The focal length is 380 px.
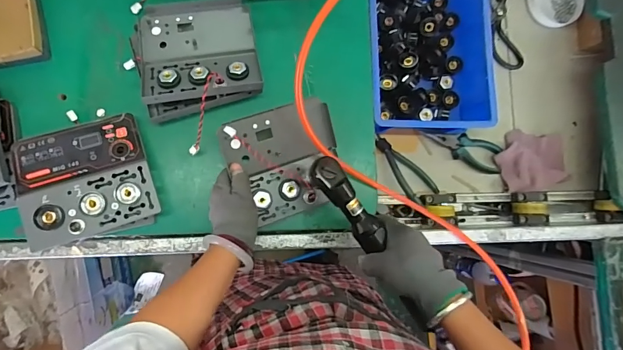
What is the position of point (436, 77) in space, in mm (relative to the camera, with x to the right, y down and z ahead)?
(213, -170, 684)

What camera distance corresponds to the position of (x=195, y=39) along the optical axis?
0.522 m

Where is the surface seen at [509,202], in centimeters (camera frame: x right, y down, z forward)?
(32.7, 4.4, 68.5)

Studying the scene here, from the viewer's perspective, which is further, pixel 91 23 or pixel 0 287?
pixel 0 287

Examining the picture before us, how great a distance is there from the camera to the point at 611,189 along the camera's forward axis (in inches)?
26.35

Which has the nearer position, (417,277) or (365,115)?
(417,277)

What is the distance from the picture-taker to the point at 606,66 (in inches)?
26.39

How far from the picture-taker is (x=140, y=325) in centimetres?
35.2

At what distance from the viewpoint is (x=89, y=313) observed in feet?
2.797

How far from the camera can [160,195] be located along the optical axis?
0.523 meters

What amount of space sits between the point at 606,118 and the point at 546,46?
0.173m

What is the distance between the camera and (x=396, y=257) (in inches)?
17.96

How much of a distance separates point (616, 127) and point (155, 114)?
71.2 cm

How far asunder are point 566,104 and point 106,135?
79.1 cm

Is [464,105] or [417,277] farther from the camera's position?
[464,105]

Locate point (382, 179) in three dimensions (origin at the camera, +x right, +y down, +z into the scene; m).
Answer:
(0.118, 0.006, 0.681)

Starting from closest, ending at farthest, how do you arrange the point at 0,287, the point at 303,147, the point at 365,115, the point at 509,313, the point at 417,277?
the point at 417,277 → the point at 303,147 → the point at 365,115 → the point at 0,287 → the point at 509,313

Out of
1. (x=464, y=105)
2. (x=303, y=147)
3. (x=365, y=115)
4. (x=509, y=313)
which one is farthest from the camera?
(x=509, y=313)

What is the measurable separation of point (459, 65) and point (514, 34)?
13.8 cm

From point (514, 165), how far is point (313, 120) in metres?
0.387

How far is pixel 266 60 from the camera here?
58.8 cm

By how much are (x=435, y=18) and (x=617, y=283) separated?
50.1 cm

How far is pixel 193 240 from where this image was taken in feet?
1.731
